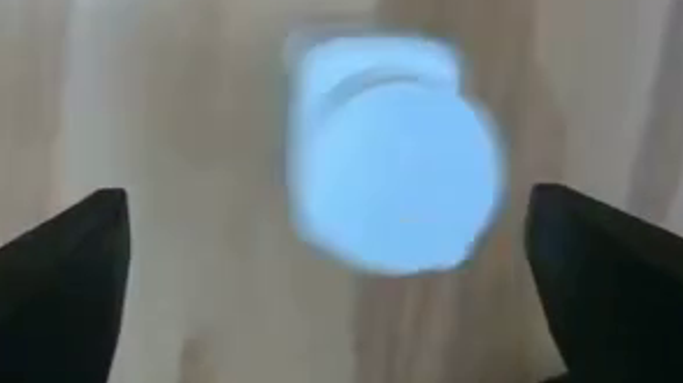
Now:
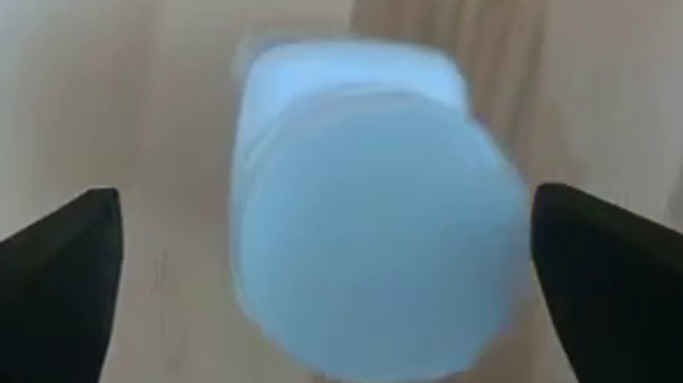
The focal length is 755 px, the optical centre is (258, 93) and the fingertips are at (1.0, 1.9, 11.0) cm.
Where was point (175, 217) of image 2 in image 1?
[245, 179]
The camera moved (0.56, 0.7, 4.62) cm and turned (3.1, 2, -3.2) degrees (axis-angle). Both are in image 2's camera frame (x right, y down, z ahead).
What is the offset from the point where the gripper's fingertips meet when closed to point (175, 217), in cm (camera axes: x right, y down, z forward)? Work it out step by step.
Same point in image 1: (245, 179)
Lens distortion: small
Without the rotation = (245, 179) rotated by (-3.1, -2, 3.2) degrees = (212, 219)
Parallax in x = 212 - 175 = 37 px
Pixels from centre = 212 - 258 = -46 px
Depth = (focal length * move right - pixels from centre * move ahead) / parallax = (755 * 0.56 - (-46) * 4.62) / 37 = (422.8 - (-212.52)) / 37 = 635.32 / 37 = 17.2 cm
Right of the camera = (x - centre x) * depth / focal length = (175 - 258) * 17.2 / 755 = -1.9 cm
Down from the camera = (y - centre y) * depth / focal length = (217 - 93) * 17.2 / 755 = 2.8 cm
Offset = (right, down, depth) - fingertips = (-1.9, 2.8, 17.2) - (1.0, 1.9, 11.0) = (-2.9, 0.9, 6.2) cm
Would the fingertips close on that exact spot? no
